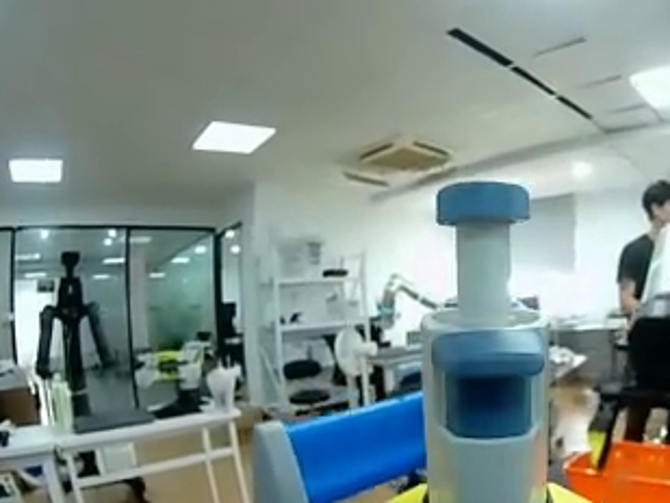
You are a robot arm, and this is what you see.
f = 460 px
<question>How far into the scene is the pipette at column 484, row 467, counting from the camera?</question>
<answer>3.1 inches</answer>
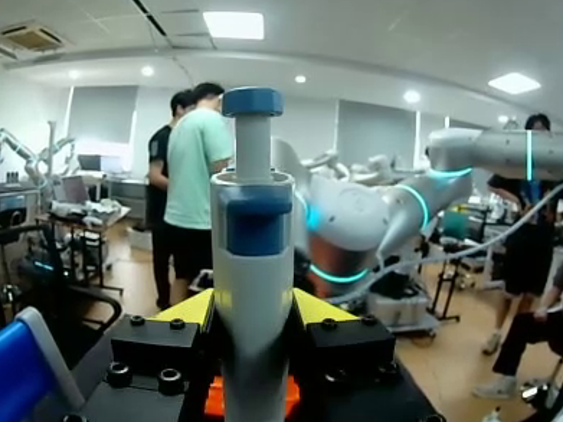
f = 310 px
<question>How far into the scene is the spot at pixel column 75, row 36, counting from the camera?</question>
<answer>104.5 inches</answer>
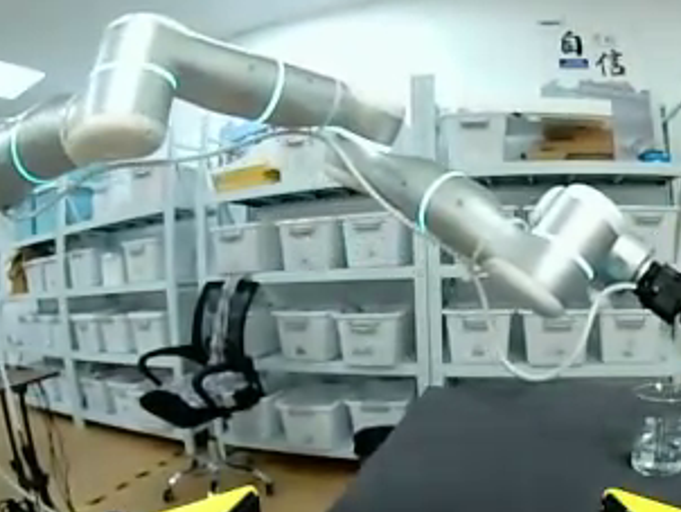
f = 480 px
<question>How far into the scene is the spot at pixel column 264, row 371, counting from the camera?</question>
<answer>99.3 inches</answer>
